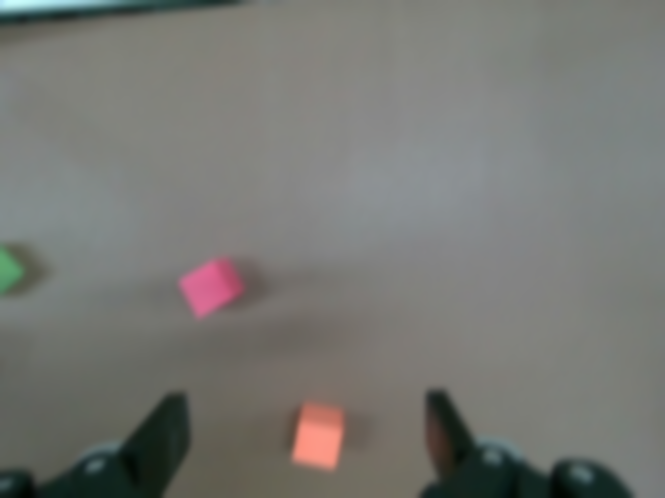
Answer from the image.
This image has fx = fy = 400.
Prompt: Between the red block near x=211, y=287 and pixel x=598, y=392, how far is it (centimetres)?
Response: 59.5

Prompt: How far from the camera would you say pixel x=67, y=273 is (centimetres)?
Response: 62.0

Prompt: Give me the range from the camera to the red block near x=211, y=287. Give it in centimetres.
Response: 54.3

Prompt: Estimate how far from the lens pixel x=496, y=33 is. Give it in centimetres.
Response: 57.2

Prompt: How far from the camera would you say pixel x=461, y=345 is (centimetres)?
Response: 60.6

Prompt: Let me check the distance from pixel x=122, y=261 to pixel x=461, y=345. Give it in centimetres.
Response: 53.5

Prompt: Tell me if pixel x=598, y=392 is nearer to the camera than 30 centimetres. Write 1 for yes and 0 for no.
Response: 0

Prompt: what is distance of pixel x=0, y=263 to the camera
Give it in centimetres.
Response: 58.3

